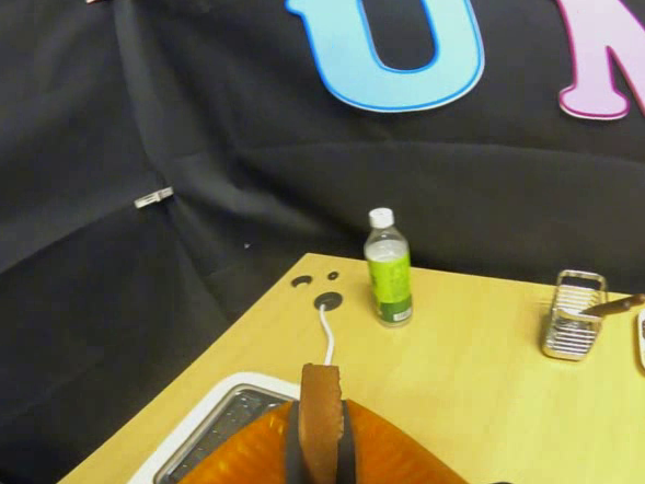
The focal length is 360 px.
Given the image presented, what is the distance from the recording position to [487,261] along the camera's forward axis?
0.651m

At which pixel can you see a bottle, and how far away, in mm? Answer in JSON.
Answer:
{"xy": [388, 266], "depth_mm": 503}

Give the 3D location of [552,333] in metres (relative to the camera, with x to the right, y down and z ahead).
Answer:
(0.325, 0.142, 0.416)

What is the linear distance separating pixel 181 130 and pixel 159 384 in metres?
0.763

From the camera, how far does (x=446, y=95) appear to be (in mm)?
516

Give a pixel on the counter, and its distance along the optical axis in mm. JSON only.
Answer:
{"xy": [490, 392], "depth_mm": 394}

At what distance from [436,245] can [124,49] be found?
35.15 inches

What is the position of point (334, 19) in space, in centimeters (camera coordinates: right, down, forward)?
(2.0, -44.4, 50.8)

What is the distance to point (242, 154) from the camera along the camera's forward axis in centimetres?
80.0

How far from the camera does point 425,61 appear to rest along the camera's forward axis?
49.4 cm

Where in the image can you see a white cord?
(329, 335)

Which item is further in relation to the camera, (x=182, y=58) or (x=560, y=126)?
(x=182, y=58)

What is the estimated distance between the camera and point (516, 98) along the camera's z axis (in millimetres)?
460

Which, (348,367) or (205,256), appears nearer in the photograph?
(348,367)

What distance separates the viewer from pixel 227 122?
75.9 cm

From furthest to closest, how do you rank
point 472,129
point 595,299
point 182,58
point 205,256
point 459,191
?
point 205,256
point 182,58
point 459,191
point 472,129
point 595,299

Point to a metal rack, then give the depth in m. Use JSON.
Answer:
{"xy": [574, 317], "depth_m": 0.368}

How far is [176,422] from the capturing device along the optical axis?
1.401ft

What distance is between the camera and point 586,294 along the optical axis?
1.289ft

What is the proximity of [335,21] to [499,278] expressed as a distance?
2.083ft

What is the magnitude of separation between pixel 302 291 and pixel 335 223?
0.652 ft
